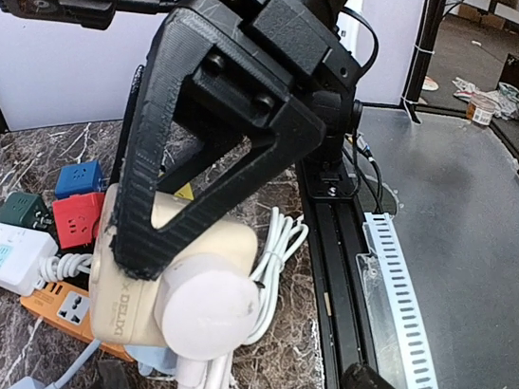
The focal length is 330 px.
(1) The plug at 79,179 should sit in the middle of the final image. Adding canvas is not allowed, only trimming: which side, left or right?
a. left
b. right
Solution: b
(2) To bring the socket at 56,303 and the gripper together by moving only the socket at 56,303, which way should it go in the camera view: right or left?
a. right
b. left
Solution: a
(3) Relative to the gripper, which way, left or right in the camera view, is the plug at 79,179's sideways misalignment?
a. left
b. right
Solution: a
